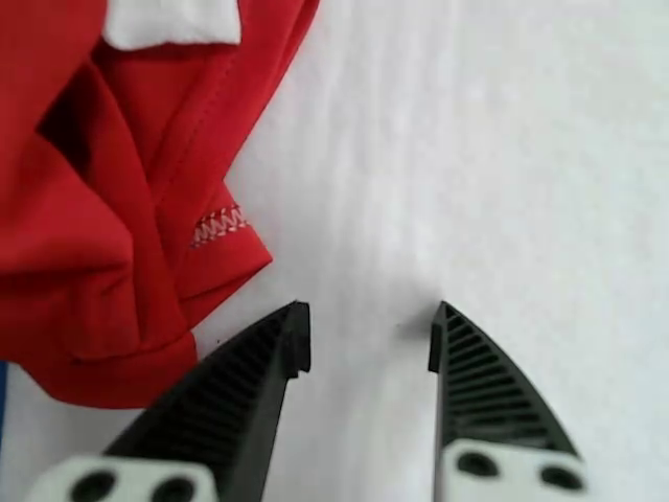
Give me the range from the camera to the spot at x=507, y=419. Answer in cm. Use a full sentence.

The spot at x=507, y=419 lies at roughly 8.1 cm from the camera.

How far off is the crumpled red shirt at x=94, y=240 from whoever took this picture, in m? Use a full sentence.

The crumpled red shirt at x=94, y=240 lies at roughly 0.097 m from the camera.

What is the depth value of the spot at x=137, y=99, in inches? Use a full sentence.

Relative to the camera, the spot at x=137, y=99 sits at a depth of 4.4 in.

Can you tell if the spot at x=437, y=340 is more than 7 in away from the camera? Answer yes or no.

No.

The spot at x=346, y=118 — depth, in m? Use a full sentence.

The camera is separated from the spot at x=346, y=118 by 0.121 m.

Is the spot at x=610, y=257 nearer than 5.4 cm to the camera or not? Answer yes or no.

No.

